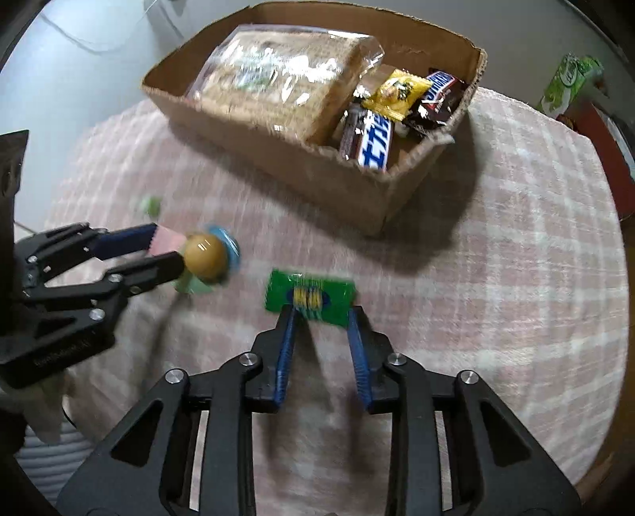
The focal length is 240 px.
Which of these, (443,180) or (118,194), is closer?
(443,180)

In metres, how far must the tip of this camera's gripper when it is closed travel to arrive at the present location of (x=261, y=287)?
0.038

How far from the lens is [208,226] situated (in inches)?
6.00

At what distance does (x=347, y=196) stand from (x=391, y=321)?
0.068m

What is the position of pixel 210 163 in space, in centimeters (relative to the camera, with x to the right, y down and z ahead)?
(-8.4, -6.8, 16.9)

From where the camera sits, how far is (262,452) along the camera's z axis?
4.09 inches

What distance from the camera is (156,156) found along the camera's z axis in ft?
0.606

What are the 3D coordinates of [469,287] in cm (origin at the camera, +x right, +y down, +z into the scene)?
(8.5, 2.1, 11.9)

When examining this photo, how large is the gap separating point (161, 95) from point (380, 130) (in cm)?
14.9

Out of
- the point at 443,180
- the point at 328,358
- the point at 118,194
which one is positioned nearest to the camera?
the point at 328,358

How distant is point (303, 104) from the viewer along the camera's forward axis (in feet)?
0.367

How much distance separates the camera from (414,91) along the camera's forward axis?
0.119 m

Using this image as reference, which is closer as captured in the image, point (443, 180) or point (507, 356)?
point (507, 356)

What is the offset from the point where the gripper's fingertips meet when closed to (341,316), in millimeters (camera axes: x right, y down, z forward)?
(11, -3, -6)

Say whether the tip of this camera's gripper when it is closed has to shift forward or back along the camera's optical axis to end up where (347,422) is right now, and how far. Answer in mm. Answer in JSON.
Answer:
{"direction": "back", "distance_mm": 24}

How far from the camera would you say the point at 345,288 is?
0.409ft

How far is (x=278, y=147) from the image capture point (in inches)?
3.79

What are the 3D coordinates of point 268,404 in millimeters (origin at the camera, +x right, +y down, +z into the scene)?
(-15, 47, 63)

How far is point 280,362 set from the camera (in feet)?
0.258

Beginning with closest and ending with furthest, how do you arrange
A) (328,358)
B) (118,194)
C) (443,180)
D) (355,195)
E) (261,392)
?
1. (261,392)
2. (355,195)
3. (328,358)
4. (443,180)
5. (118,194)

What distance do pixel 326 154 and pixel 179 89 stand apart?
0.228 metres

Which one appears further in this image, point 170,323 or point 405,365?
point 170,323

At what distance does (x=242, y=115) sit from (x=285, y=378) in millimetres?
132

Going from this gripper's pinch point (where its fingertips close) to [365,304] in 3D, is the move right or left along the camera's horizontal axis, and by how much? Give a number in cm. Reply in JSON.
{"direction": "right", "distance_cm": 2.3}

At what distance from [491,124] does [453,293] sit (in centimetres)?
15.2

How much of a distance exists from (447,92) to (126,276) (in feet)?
0.733

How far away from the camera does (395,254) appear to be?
0.131 m
